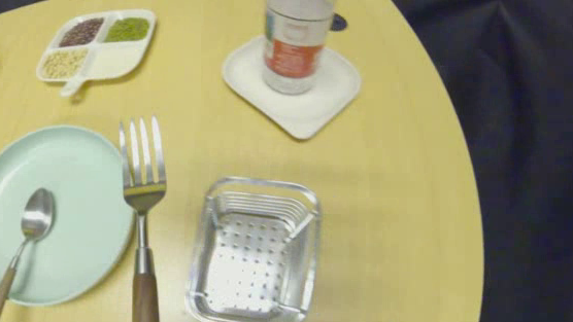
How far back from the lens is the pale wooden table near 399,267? 28.8cm
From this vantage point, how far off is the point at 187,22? 43.3cm
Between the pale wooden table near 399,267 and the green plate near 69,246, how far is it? 31.7cm
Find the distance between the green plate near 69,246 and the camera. 25.2cm
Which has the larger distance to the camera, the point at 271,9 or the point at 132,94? the point at 132,94
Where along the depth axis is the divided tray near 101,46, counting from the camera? 37.5cm
